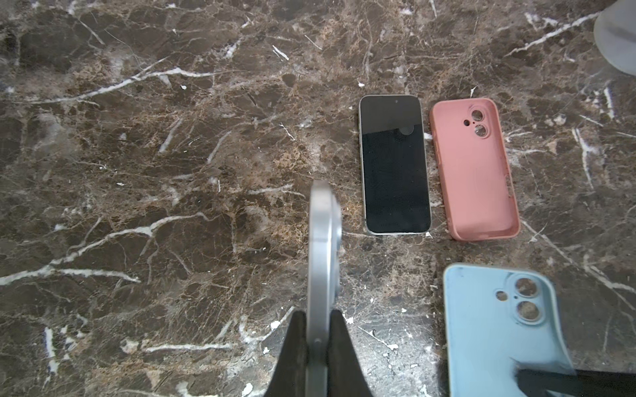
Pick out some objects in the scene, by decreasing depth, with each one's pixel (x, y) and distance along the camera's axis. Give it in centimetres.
- pink phone case: [479, 198]; 24.5 cm
- black smartphone: [395, 192]; 23.8 cm

